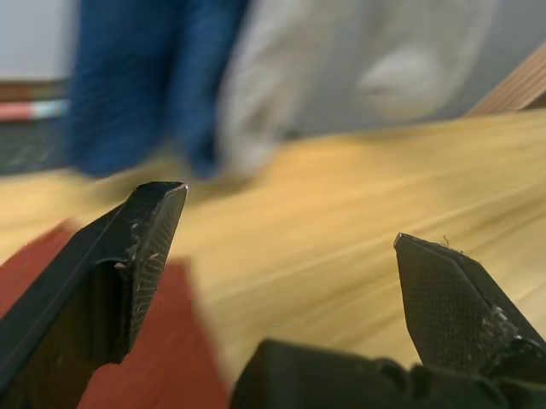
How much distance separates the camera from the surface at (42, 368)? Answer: 0.055 metres or so.
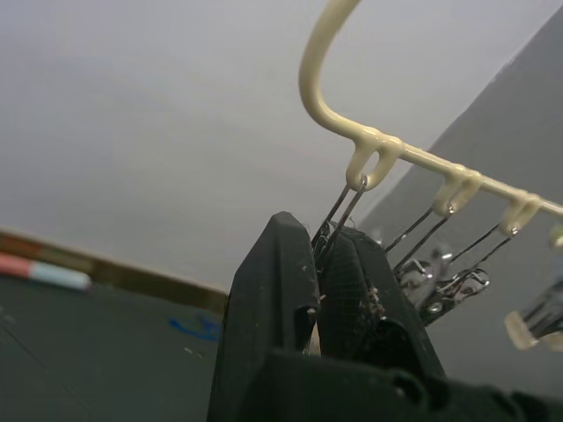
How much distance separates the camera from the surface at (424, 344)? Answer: 0.061 metres or so.
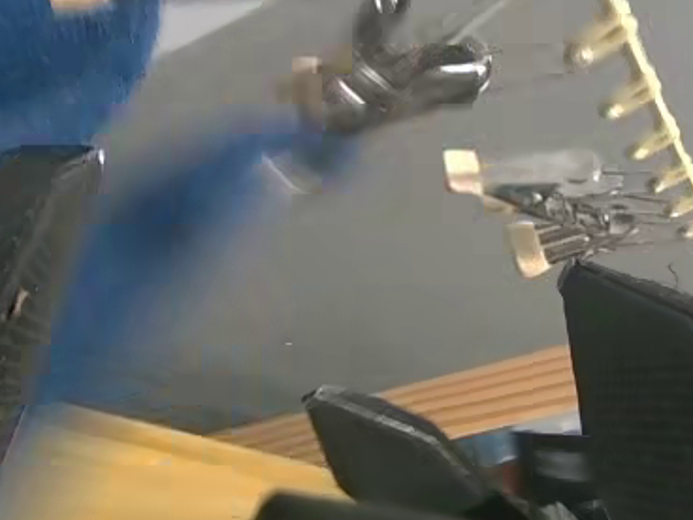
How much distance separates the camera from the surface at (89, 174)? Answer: 0.095 metres or so.
